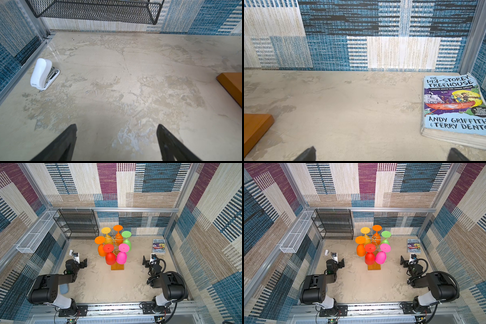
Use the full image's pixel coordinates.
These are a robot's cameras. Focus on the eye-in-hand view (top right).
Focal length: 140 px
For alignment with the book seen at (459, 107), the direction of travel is right.
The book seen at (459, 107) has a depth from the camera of 28.6 centimetres.
